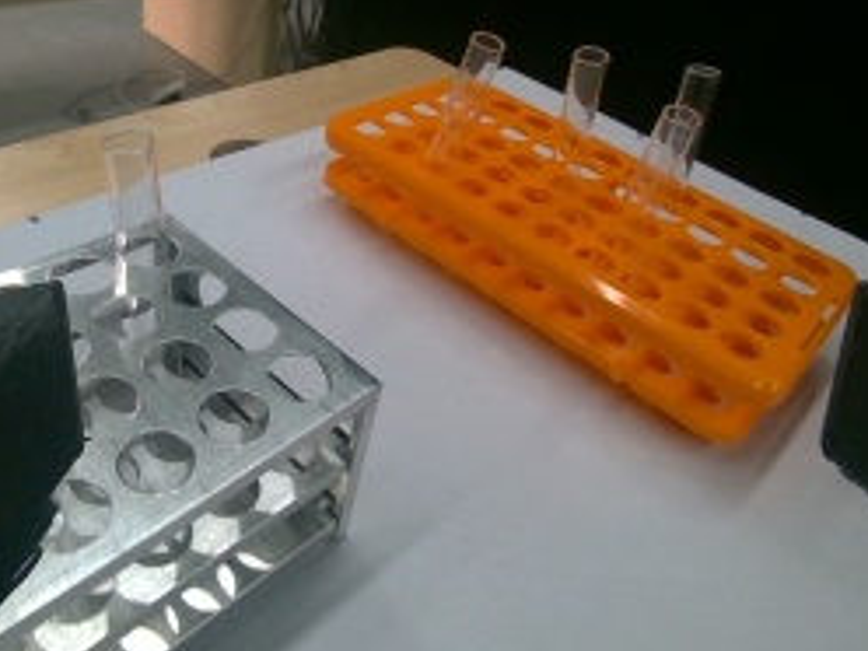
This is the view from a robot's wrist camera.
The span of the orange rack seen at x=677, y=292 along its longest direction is 24 cm.
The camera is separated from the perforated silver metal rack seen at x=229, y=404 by 20 cm.
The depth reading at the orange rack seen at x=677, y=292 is 31 cm.
